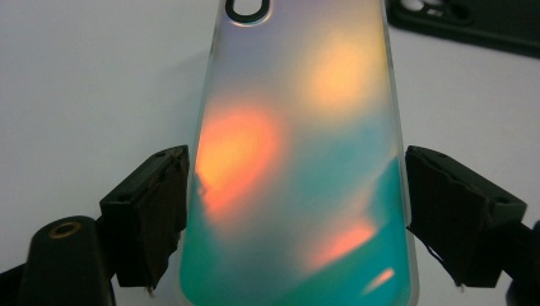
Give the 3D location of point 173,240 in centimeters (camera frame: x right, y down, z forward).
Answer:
(-2.9, 2.6, 8.3)

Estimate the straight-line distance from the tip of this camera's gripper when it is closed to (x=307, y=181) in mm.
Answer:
17

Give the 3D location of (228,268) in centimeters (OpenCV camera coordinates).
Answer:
(-1.3, 3.7, 8.9)

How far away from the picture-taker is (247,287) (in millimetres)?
87

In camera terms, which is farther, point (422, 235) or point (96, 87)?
point (96, 87)

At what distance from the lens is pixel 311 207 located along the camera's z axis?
0.094 metres

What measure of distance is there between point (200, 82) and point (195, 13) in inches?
2.57

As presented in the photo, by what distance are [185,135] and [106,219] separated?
10.4cm

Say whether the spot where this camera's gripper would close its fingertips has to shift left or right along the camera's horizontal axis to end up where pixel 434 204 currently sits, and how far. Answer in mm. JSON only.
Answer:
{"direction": "right", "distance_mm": 38}

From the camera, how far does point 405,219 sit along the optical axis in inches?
3.61

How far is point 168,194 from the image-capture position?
0.264 feet

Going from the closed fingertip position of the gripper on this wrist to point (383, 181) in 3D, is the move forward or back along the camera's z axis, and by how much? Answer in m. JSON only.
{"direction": "back", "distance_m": 0.018}

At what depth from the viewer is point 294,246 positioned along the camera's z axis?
9.0 centimetres

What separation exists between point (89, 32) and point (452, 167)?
229mm

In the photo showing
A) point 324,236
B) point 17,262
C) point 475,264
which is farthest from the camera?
point 17,262

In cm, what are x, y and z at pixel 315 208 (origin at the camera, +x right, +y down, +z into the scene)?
(1.5, 1.9, 9.4)

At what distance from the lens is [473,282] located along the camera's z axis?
0.070m

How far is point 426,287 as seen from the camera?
13.6 centimetres

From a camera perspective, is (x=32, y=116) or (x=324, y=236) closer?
(x=324, y=236)

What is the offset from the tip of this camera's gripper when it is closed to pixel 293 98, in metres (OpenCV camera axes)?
(0.000, -0.030, 0.002)

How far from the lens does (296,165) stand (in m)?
0.100

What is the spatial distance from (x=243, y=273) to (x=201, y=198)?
0.094 ft

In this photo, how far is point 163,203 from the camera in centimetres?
7.7

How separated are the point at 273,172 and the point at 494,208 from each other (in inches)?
2.45

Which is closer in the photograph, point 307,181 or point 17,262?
point 307,181

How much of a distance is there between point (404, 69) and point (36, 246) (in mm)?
216

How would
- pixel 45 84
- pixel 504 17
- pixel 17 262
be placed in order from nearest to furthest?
pixel 17 262, pixel 45 84, pixel 504 17
